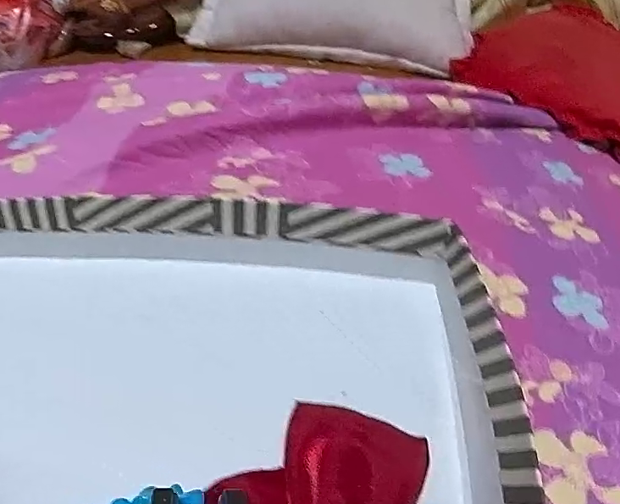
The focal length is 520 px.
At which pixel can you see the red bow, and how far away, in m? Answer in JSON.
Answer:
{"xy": [339, 485], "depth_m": 0.139}

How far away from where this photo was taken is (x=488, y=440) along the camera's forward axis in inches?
6.63

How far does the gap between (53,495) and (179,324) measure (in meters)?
0.092

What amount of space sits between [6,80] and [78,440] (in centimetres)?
55.1

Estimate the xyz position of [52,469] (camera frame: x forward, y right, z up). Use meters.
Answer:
(0.155, -0.089, -0.075)

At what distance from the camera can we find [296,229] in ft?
0.795

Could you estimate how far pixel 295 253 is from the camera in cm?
24.8

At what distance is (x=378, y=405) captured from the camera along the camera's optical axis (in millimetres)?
195

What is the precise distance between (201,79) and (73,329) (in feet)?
1.074

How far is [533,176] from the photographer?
39.5 cm

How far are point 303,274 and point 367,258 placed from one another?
3.1 centimetres

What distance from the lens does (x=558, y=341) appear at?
0.242m

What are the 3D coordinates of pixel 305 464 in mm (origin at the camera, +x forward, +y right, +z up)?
(142, 0, -60)

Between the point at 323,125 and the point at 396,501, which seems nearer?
the point at 396,501

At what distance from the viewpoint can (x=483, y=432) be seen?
0.173m

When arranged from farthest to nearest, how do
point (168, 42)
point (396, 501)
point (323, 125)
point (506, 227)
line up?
point (168, 42)
point (323, 125)
point (506, 227)
point (396, 501)

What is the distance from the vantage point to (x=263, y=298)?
23.6 cm

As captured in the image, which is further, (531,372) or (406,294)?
(406,294)
